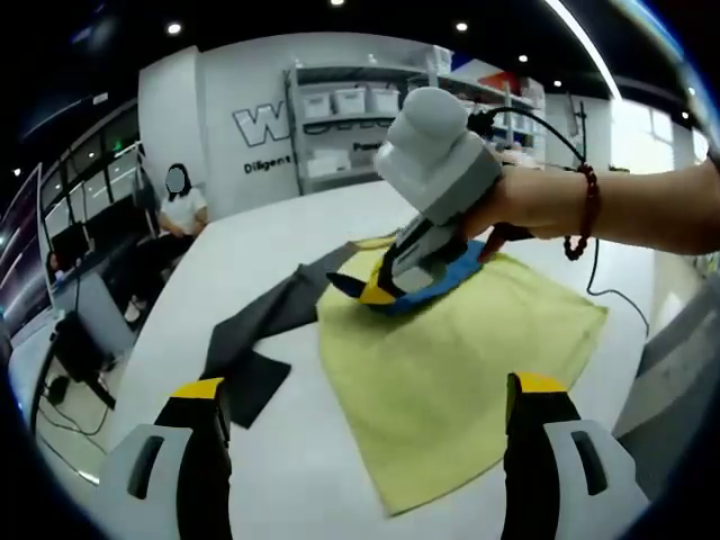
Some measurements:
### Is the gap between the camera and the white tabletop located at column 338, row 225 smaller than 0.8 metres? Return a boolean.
True

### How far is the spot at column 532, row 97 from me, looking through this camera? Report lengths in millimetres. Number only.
2947

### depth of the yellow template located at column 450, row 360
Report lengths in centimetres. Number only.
21.8

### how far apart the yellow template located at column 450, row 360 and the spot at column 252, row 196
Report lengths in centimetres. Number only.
266.7

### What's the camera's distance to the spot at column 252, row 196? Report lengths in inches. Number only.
92.7

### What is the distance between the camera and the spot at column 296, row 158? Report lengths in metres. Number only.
2.406

